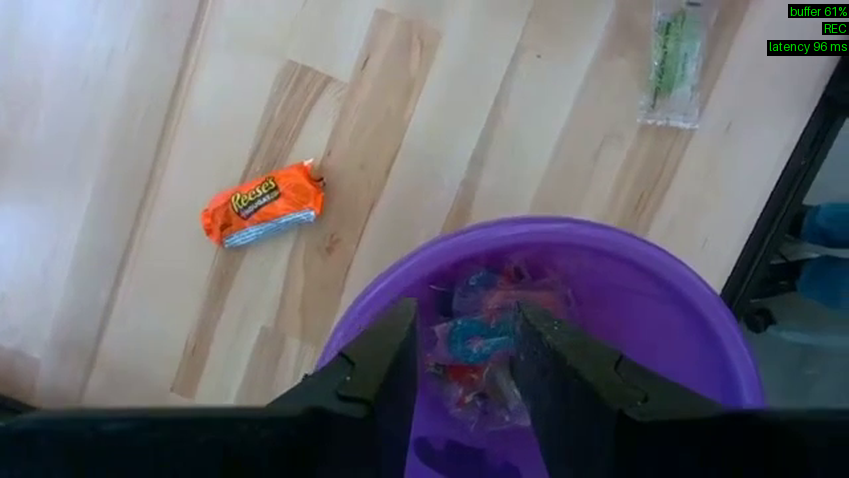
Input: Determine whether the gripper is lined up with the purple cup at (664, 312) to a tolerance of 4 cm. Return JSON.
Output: {"value": false}
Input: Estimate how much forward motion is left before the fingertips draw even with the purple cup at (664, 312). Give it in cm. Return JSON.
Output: {"value_cm": 5.1}
